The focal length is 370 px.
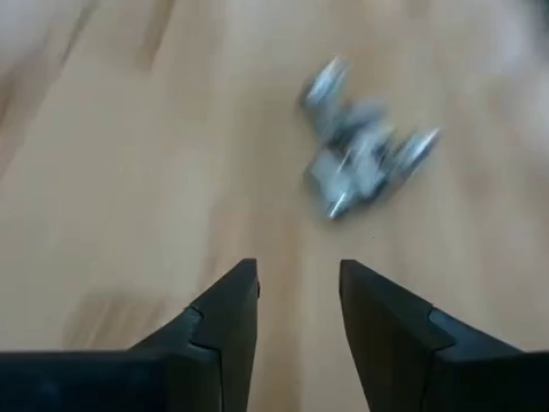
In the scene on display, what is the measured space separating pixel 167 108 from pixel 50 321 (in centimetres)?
12.7

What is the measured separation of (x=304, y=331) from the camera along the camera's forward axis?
0.160 m

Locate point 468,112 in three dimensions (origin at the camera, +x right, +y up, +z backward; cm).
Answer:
(15.4, 7.4, -29.7)

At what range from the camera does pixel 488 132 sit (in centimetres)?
28.8

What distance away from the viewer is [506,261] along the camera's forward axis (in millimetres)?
216

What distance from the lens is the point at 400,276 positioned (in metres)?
0.190

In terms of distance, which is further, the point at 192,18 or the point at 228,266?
the point at 192,18

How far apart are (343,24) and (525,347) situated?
0.900 feet

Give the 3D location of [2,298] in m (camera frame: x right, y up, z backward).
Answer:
(-0.102, -0.035, -0.135)

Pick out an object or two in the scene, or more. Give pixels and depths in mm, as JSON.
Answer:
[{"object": "sockets", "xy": [360, 161], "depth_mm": 210}]

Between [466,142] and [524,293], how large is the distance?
11.6 centimetres

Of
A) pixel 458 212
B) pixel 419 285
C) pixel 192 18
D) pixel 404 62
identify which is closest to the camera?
pixel 419 285

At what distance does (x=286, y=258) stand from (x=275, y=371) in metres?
0.052

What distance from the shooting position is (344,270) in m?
0.100

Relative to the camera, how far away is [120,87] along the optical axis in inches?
8.32

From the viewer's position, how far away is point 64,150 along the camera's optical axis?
178mm

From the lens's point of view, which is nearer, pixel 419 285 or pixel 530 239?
pixel 419 285

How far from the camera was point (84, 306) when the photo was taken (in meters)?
0.141
